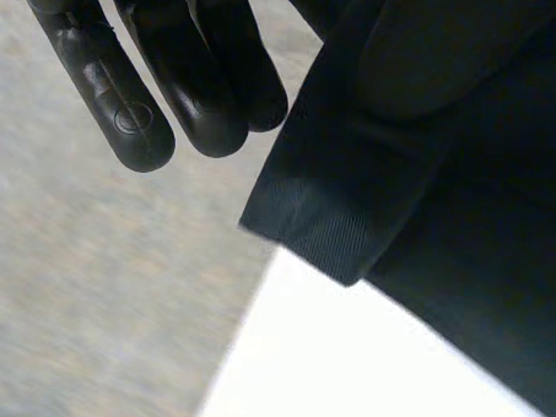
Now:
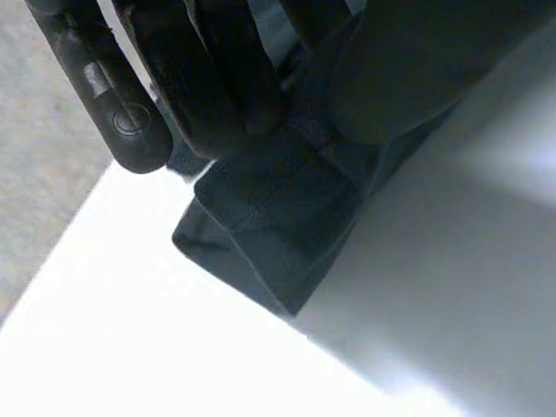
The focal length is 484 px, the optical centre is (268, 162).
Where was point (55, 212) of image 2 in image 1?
[225, 314]
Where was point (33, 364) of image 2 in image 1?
out of view
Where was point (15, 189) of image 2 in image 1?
[185, 295]
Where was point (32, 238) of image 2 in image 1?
[206, 344]
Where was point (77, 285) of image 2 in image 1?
[268, 399]
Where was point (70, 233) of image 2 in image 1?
[244, 336]
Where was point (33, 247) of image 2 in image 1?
[208, 353]
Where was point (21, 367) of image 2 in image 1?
out of view
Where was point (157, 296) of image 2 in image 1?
out of view
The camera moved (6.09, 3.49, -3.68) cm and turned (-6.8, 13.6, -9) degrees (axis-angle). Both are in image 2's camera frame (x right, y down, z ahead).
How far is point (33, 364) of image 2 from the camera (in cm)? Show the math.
Same point in image 1: out of view, so can't triangulate
Depth ≈ 51.3 cm
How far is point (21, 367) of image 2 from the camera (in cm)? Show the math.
Same point in image 1: out of view, so can't triangulate
Depth ≈ 53.2 cm
